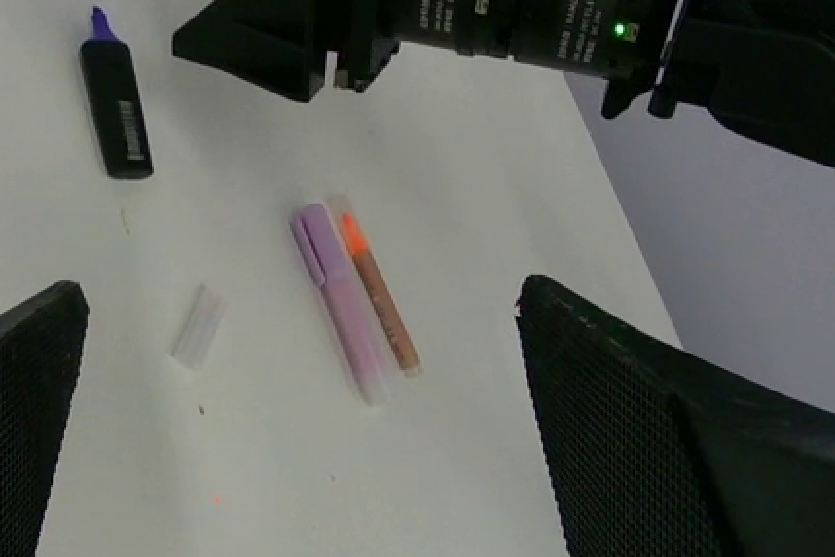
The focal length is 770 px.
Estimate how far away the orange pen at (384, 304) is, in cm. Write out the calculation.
True span ≈ 11.7 cm
Endpoints: (337, 200), (415, 374)
Span in pixels = √((415 - 337)² + (374 - 200)²) = 191 px
Distance = focal length · true span / span in pixels = 770 · 11.7 / 191 = 47.2 cm
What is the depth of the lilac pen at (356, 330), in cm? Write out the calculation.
True span ≈ 11.7 cm
Endpoints: (305, 209), (386, 399)
Span in pixels = √((386 - 305)² + (399 - 209)²) = 207 px
Distance = focal length · true span / span in pixels = 770 · 11.7 / 207 = 43.5 cm
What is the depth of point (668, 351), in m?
0.104
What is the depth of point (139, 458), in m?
0.325
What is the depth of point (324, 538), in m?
0.369
